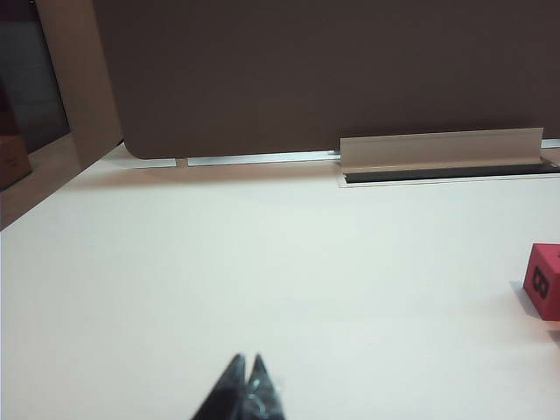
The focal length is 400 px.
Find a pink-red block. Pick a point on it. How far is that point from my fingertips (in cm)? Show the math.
Where the fingertips would meet: at (248, 370), depth ≈ 9.5 cm
Pink-red block: at (546, 279), depth ≈ 34.5 cm
Forward = object depth − fingertip depth = 34.5 − 9.5 = 25.0 cm
Right of the fingertips ≈ 23.3 cm
Down from the fingertips ≈ 2.1 cm
Straight-line distance = √(forward² + right² + down²) = √(25.0² + 23.3² + 2.1²) = 34.2 cm
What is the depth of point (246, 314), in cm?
37.8
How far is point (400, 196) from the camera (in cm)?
61.6
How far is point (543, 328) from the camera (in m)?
0.341
